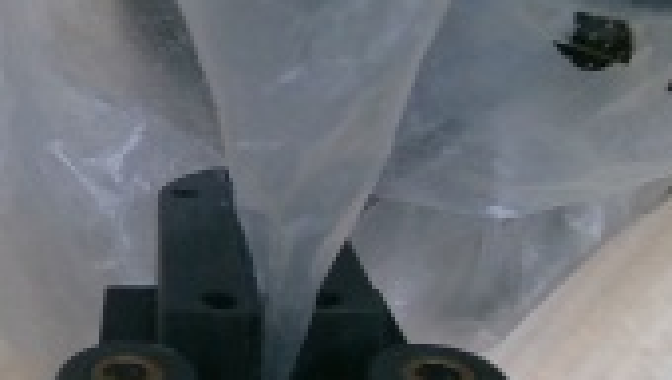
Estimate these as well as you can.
Operator: Estimate the true distance between the spot at pixel 310,164 and the spot at pixel 424,17. (Unit: inches)
Robot: roughly 0.8 inches
Operator: How much distance separates the camera from the spot at pixel 598,374, in inches?
Robot: Maybe 5.8 inches.
Operator: What is the distance between the camera and the spot at pixel 424,17, in inches?
Robot: Close to 4.0 inches.
Operator: Could you tell me how far apart the spot at pixel 13,152 and the spot at pixel 345,286 really are, in inches?
Robot: They're about 2.0 inches apart.
Operator: Give me the depth of the spot at pixel 330,354. (Unit: inches)
Robot: The spot at pixel 330,354 sits about 3.3 inches away.
Operator: I'd like the distance from the camera to the spot at pixel 13,152. (Unit: inches)
Robot: Depth: 4.4 inches.
Operator: Find the distance between the spot at pixel 310,164 and the camera. (Unit: inches)
Robot: About 3.9 inches.
Operator: please estimate depth for the spot at pixel 345,286
(Unit: inches)
Robot: Maybe 3.5 inches.
